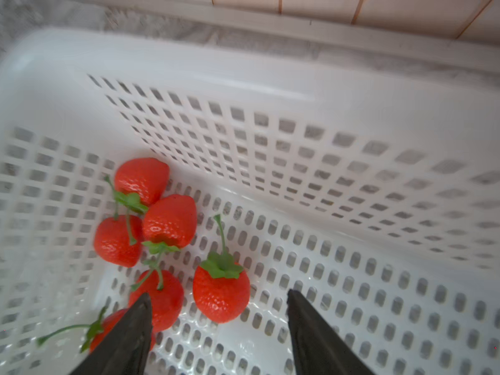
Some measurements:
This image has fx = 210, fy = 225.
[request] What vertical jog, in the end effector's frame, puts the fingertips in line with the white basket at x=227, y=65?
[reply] It's 3.5 inches up in the gripper's frame.
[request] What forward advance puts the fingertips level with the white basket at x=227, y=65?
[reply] 1.2 inches more.
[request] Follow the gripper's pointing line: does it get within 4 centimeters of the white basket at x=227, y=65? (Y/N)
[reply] N.
